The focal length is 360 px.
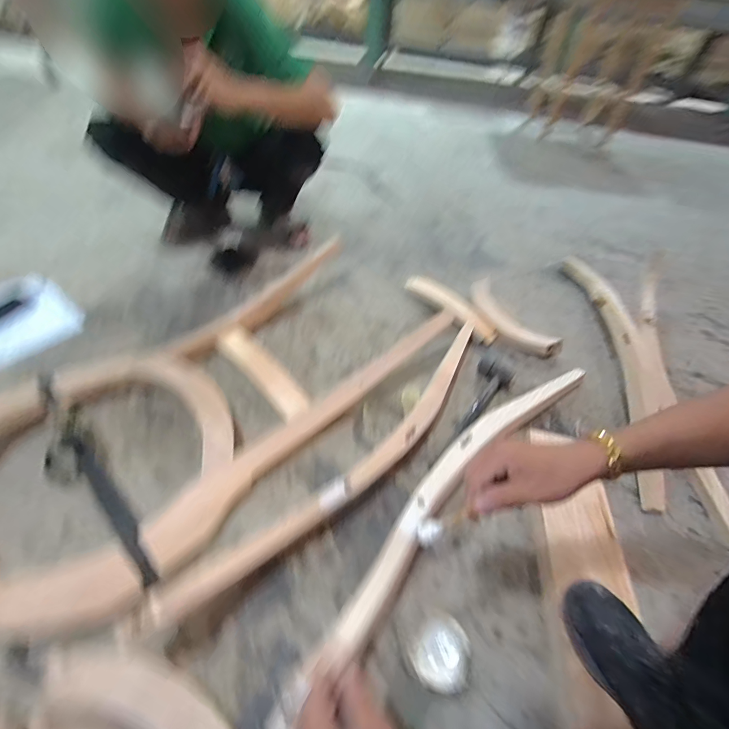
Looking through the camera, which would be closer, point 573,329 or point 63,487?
point 63,487

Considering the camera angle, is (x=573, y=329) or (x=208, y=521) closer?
(x=208, y=521)

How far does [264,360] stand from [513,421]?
1.769 feet

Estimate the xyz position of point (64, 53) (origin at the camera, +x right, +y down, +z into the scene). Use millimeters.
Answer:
(-1100, -1139, 1336)

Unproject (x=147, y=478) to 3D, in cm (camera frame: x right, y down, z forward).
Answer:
(-38.5, 20.2, 64.7)

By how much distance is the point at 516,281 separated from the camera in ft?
3.842

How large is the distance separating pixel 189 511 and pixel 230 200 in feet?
3.333

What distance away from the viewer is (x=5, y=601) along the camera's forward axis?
0.439 m

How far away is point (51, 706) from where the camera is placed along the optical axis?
0.419 meters

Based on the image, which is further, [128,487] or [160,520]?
[128,487]

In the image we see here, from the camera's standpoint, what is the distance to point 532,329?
97.1 centimetres

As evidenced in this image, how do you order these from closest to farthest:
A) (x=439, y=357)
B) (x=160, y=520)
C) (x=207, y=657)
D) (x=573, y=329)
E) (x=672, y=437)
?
1. (x=672, y=437)
2. (x=207, y=657)
3. (x=160, y=520)
4. (x=439, y=357)
5. (x=573, y=329)

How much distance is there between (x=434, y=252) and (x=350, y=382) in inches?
26.74

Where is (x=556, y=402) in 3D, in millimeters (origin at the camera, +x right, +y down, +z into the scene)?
(446, 89, 849)

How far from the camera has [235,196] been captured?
1210 mm

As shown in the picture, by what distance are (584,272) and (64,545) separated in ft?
4.789

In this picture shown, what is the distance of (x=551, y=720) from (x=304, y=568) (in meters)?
0.391

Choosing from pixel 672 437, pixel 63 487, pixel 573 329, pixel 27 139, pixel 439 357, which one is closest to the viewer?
pixel 672 437

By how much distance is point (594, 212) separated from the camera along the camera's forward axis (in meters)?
1.563

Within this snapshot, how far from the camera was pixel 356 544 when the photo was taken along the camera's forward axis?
624mm

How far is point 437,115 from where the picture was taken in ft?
6.870

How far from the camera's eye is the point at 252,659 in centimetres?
50.4

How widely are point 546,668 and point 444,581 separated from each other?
6.71 inches
